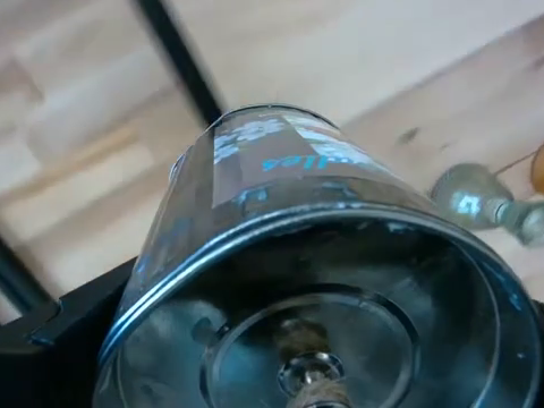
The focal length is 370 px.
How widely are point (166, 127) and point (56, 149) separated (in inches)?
3.70

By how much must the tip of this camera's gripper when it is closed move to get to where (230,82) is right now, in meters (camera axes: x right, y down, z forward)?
(-0.040, -0.124, 0.202)

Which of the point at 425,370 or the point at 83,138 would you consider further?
the point at 83,138

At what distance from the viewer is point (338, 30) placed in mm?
317

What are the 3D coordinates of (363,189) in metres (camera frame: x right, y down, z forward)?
(0.015, -0.002, 0.061)

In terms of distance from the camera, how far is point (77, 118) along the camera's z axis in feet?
0.973

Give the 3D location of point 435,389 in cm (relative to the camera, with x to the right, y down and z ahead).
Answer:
(3.6, 4.1, 8.2)

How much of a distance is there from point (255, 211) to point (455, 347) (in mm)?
62

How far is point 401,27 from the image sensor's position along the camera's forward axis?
0.327m

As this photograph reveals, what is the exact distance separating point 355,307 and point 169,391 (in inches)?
1.67

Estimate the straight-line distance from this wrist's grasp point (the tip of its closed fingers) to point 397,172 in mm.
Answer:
285

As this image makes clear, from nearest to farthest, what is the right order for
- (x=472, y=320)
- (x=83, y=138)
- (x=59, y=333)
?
1. (x=59, y=333)
2. (x=472, y=320)
3. (x=83, y=138)

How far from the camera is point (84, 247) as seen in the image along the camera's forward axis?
32.6cm

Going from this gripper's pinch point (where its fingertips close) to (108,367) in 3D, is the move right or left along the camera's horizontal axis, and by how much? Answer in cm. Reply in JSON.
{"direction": "left", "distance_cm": 3.4}

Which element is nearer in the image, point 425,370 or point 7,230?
point 425,370

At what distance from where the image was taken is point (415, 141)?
1.179 feet

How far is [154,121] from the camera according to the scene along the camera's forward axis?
0.308m

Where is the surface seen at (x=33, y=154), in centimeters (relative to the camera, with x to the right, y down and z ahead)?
(-20.1, -4.2, 29.7)

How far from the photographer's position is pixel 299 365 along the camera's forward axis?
69 millimetres

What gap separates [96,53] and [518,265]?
480 millimetres

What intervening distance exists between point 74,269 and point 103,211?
0.209 feet

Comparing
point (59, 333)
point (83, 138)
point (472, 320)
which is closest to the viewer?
point (59, 333)

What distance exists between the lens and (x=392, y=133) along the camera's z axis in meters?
0.353

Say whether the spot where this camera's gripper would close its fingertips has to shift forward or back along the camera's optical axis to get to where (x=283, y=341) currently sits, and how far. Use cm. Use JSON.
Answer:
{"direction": "back", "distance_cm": 3.7}

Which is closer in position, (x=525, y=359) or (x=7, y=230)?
(x=525, y=359)

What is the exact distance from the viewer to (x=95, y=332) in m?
0.069

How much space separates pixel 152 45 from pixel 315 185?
28.2cm
